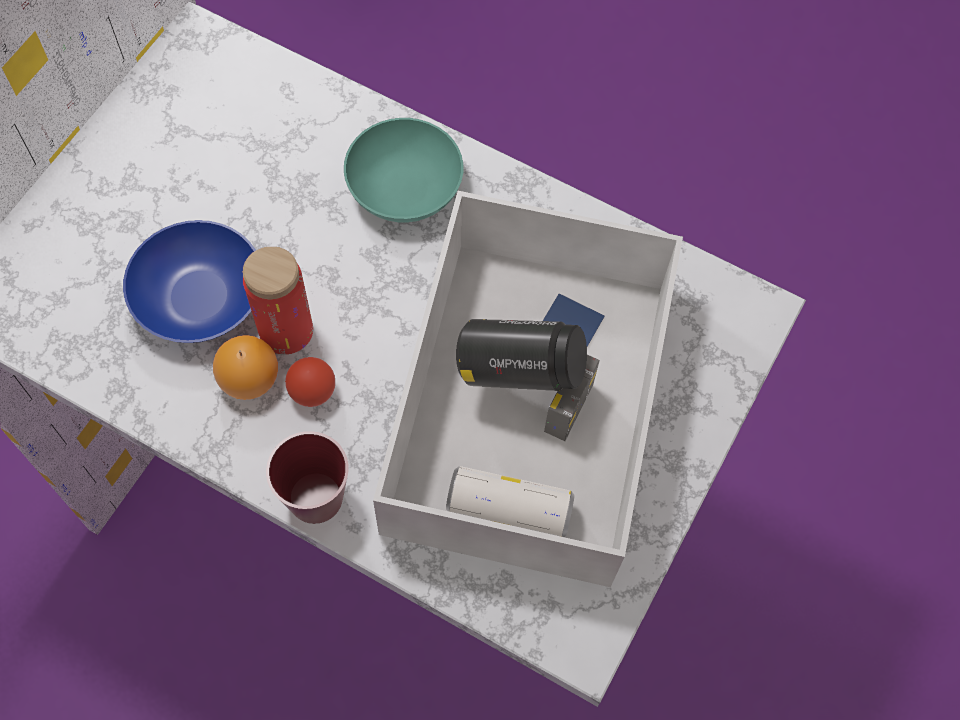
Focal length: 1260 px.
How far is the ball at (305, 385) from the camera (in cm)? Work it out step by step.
Physical size ≈ 5.5 cm
Edges: (293, 398), (327, 364)
Size in the image = √((327 − 293)² + (398 − 364)²) = 48 px
Depth = focal length × physical size ÷ size in the image = 1260 × 5.5 ÷ 48 = 144.4 cm
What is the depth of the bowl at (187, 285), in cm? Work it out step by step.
Physical size ≈ 15.2 cm
Edges: (183, 342), (193, 220)
Size in the image = √((193 − 183)² + (342 − 220)²) = 122 px
Depth = focal length × physical size ÷ size in the image = 1260 × 15.2 ÷ 122 = 157.0 cm
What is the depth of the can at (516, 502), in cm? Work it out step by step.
Physical size ≈ 13.3 cm
Edges: (449, 487), (570, 514)
Size in the image = √((570 − 449)² + (514 − 487)²) = 124 px
Depth = focal length × physical size ÷ size in the image = 1260 × 13.3 ÷ 124 = 135.1 cm
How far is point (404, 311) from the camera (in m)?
1.506
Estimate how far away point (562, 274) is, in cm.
152.8
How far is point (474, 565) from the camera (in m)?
1.378
